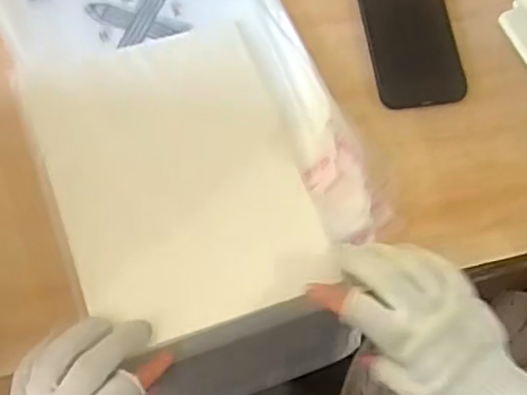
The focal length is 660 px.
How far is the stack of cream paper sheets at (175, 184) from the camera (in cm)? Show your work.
Edge pixels: (136, 46), (226, 322)
True span ≈ 23.0 cm
Apparent span = √((226 - 136)² + (322 - 46)²) = 290 px
Depth = focal length × true span / apparent span = 660 × 23.0 / 290 = 52.3 cm
